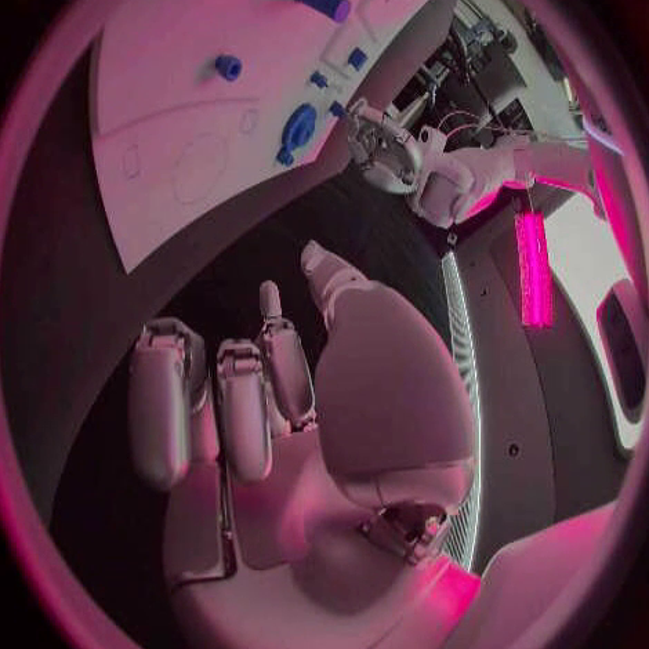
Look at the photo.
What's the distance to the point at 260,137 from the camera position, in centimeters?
16.9 cm.

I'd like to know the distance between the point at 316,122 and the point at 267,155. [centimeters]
11.5 cm.

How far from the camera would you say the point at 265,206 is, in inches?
13.8 in.

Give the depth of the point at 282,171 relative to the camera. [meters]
0.283 m.

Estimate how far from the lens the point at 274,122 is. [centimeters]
16.7 cm.

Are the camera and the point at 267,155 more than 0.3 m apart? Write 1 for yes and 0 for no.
0

